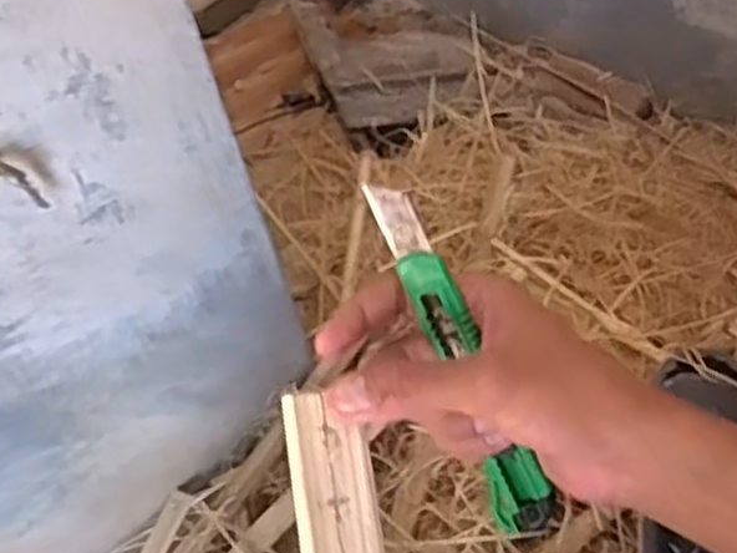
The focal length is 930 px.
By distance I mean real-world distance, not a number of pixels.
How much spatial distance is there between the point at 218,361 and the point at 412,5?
0.886 meters

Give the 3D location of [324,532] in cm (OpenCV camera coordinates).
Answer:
(-1.5, 9.8, 36.6)

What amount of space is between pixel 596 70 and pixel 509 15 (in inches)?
7.61

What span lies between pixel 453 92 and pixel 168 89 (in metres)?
0.676

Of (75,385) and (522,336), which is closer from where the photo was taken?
(522,336)

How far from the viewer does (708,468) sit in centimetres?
36.2

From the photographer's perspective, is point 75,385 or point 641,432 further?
point 75,385

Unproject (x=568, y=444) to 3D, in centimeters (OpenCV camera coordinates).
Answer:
(8.1, 6.7, 36.7)

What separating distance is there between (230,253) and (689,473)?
0.626 m

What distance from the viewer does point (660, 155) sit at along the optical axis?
124.8 centimetres

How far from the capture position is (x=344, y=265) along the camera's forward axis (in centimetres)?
120.2

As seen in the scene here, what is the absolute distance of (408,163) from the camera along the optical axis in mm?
1257

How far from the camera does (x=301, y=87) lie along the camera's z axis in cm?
150.0

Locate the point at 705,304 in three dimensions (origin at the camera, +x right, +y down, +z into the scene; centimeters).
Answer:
(40.3, 3.4, 106.9)

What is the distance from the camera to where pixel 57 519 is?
0.946 metres

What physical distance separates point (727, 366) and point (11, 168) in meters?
0.699

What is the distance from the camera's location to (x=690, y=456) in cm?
36.0

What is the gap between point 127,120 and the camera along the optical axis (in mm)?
766

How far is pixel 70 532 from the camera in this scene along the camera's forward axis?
96.2cm

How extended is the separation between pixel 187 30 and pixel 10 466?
0.407 metres
